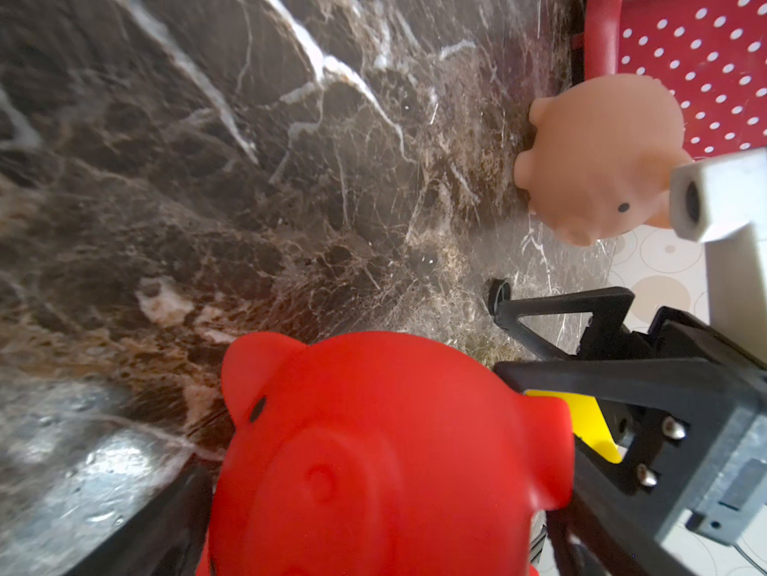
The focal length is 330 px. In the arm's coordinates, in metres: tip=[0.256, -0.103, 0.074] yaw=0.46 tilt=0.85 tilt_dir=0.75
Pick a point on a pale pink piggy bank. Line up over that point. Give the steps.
Pale pink piggy bank: pixel (593, 173)
Spot straight below the gripper: (375, 484)
Gap right in the image ≈ 0.230 m
Gap up in the image ≈ 0.092 m
Image right, in the arm's axes = (cos(yaw), sin(yaw)) = (cos(0.46), sin(0.46)) = (0.896, 0.444)
Image up, in the arm's axes = (-sin(yaw), cos(yaw)) = (-0.444, 0.896)
Move = gap right * image right + gap up * image up = 0.230 * (0.896, 0.444) + 0.092 * (-0.444, 0.896) = (0.165, 0.185) m
Target = tip + move = (0.256, -0.103) + (0.165, 0.185) = (0.421, 0.082) m
Length of the move = sqrt(0.165^2 + 0.185^2) = 0.248 m
Lined up before moving (within 0.02 m)? 0.248 >= 0.02, so no
